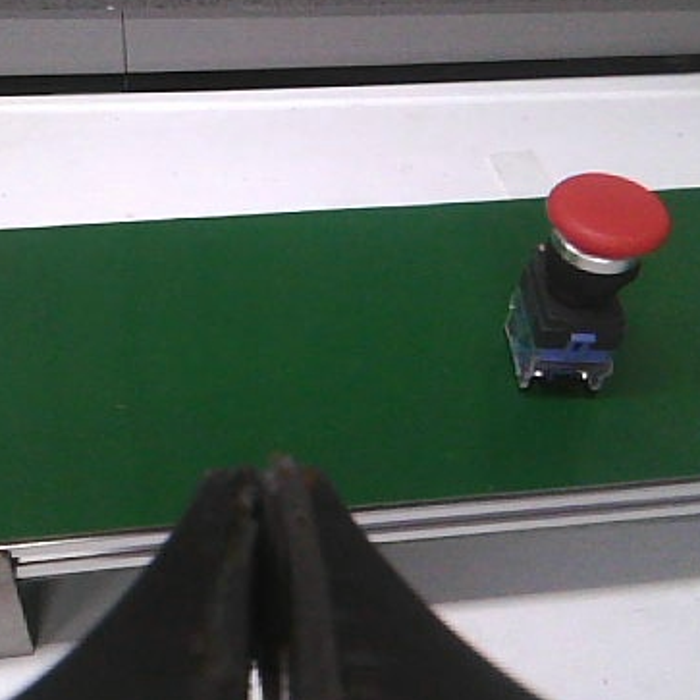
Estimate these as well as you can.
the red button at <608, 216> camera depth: 30 centimetres
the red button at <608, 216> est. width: 4 centimetres
